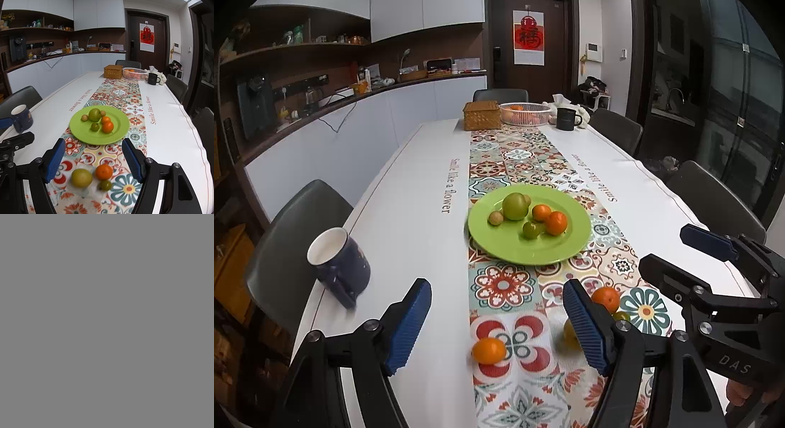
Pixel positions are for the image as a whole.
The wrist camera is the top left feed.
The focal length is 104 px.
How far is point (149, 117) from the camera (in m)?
0.413
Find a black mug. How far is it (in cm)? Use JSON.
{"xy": [153, 78], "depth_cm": 75.1}
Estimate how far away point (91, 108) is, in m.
0.453
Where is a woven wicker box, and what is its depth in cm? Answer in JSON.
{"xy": [113, 72], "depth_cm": 87.2}
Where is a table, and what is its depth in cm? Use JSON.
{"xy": [176, 133], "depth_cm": 31.4}
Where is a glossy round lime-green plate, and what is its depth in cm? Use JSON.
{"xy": [82, 135], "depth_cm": 32.8}
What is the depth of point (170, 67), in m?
1.524
